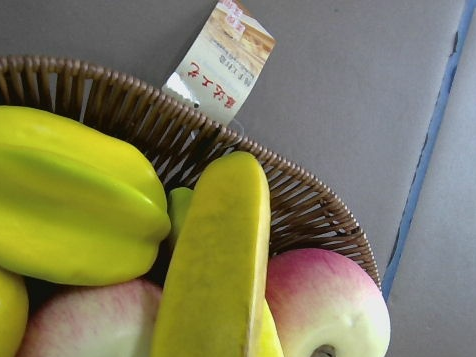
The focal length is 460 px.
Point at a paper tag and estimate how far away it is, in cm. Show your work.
Position in the image: (217, 74)
Edges: (194, 42), (255, 81)
Span in pixels = √((255 − 194)² + (81 − 42)²) = 72 px
Actual span ≈ 4.2 cm
Distance = focal length × actual span ÷ span in pixels = 460 × 4.2 ÷ 72 = 26.8 cm
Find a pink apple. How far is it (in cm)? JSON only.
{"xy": [328, 307], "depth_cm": 21.8}
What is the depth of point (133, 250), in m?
0.201
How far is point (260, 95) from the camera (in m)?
0.279
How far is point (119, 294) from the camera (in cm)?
19.7
